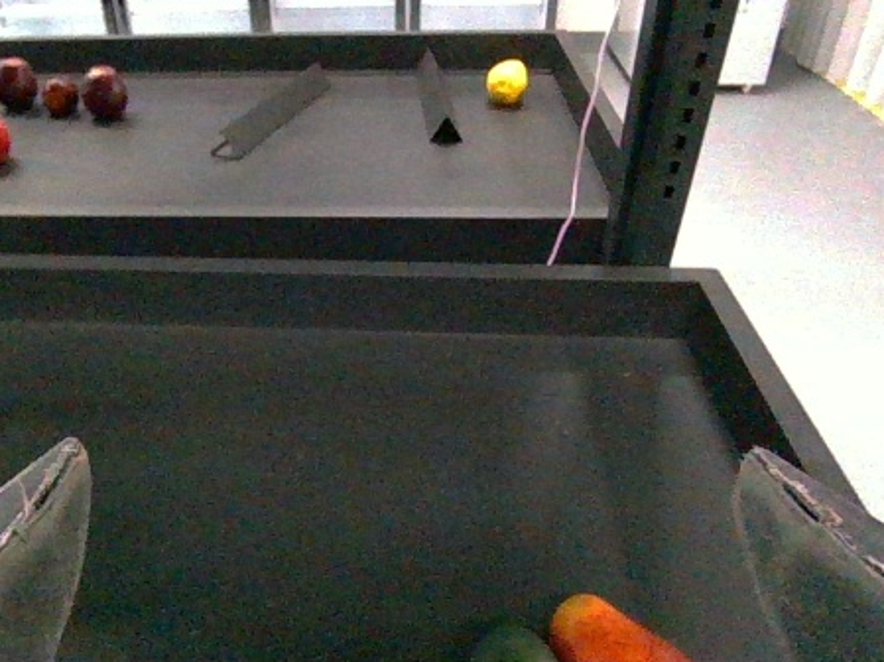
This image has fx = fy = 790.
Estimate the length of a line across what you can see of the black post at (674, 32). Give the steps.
True size ≈ 7.5 cm
Edge pixels: (642, 24), (726, 45)
Size in pixels = √((726 - 642)² + (45 - 24)²) = 87 px
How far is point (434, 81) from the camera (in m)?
1.405
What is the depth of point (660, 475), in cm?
65.3
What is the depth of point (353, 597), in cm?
55.9
